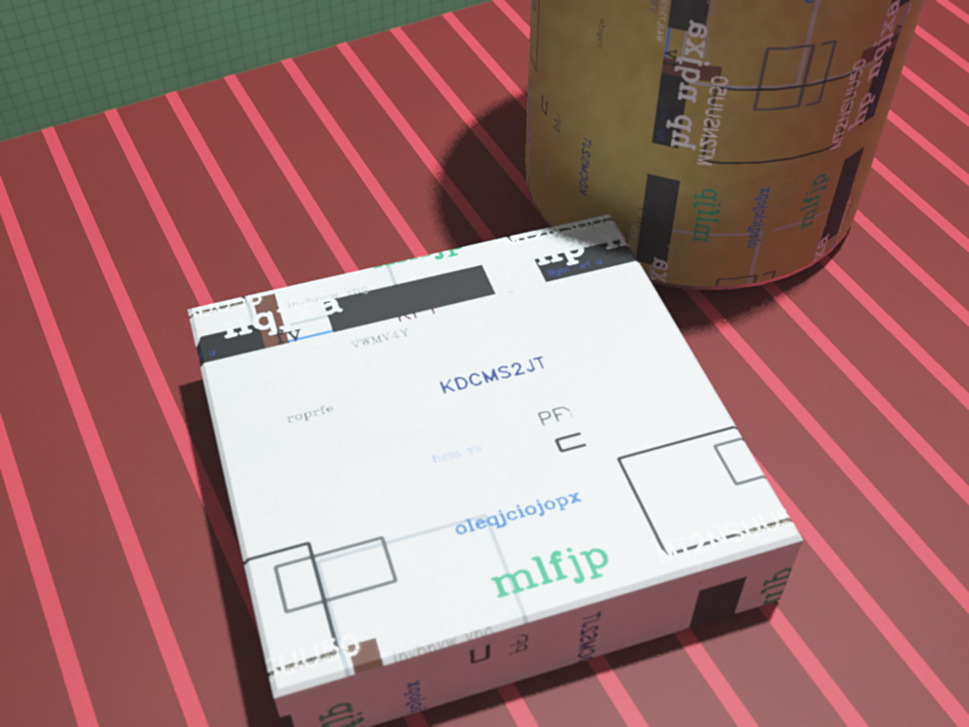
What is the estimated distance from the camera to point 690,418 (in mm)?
195

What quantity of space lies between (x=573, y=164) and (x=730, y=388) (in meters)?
0.054

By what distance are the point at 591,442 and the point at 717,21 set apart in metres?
0.072

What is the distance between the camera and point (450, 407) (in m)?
0.197

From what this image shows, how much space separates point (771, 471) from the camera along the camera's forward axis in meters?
0.213

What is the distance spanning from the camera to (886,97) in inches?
8.62

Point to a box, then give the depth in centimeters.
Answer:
(477, 473), 18.8 centimeters

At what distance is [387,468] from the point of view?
0.618ft

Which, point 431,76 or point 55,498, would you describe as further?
point 431,76

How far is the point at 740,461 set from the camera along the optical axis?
189 millimetres

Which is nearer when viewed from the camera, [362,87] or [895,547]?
[895,547]

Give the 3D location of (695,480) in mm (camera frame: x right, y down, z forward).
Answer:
(34, 19, 187)

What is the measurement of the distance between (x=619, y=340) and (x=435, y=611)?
62 mm

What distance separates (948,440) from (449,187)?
0.119 meters

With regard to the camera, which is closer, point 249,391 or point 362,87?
point 249,391

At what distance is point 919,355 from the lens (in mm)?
231

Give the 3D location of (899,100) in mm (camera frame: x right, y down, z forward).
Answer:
(102, -64, 285)

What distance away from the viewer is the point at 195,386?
0.226 meters
